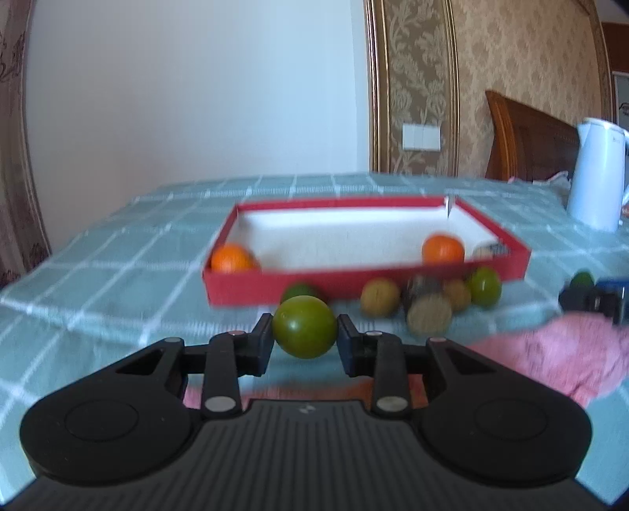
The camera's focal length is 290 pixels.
depth at pixel (306, 341)	13 cm
the red box at (353, 281) camera distance	22 cm
more distant: pixel (322, 41) or pixel (84, 394)	pixel (322, 41)
pixel (446, 291) z distance from camera	21 cm
